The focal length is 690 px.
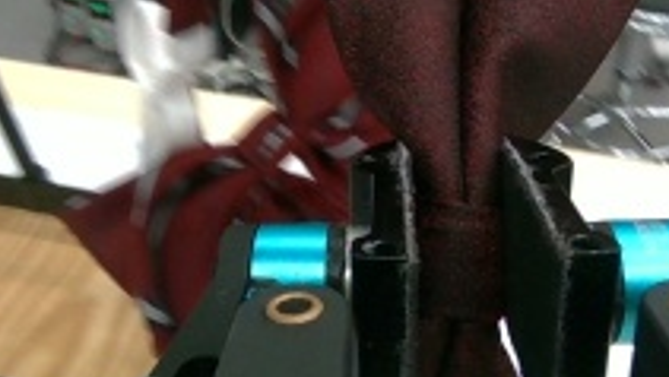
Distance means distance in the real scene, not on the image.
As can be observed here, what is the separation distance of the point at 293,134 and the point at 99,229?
0.063m

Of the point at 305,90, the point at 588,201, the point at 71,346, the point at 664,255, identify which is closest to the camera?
the point at 664,255

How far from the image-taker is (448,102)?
0.284 ft

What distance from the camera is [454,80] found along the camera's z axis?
87 mm

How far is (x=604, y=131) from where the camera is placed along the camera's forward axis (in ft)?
4.230

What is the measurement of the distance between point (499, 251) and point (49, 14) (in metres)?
1.985

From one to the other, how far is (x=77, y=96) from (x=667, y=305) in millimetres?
447

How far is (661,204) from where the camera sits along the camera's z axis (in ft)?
1.224

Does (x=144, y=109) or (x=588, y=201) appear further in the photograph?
(x=588, y=201)

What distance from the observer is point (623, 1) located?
0.290ft

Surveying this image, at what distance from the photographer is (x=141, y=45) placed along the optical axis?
0.199 m

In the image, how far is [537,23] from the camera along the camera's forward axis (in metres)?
0.086

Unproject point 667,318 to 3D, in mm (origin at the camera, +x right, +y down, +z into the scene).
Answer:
(31, 12, 62)

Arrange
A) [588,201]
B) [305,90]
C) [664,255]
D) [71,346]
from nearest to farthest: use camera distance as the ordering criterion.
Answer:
1. [664,255]
2. [305,90]
3. [71,346]
4. [588,201]

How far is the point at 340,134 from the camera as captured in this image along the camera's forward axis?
0.209 metres

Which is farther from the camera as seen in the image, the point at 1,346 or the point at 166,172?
the point at 1,346

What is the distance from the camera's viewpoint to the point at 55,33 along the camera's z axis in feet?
5.815

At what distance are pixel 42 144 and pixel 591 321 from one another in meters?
0.375

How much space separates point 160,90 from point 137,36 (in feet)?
0.058

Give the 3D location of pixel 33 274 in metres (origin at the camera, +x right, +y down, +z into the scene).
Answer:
(-0.130, 0.037, 0.309)

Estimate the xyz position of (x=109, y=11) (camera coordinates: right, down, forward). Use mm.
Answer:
(-516, -411, 1621)

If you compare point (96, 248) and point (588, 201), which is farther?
point (588, 201)

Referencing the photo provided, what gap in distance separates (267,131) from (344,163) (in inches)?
1.15
